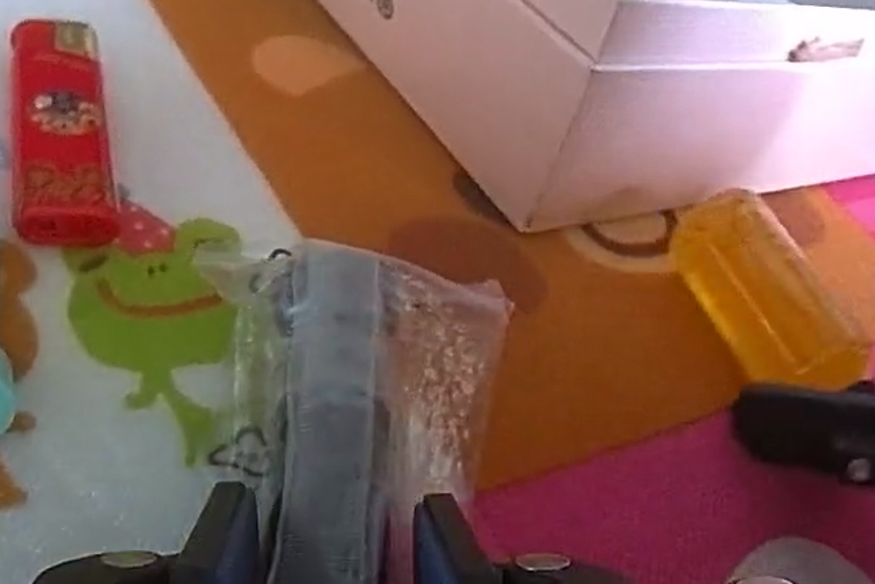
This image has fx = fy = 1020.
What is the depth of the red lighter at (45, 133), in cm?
23.7
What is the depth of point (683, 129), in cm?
25.7
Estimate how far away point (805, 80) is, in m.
0.27
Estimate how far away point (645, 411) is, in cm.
22.0
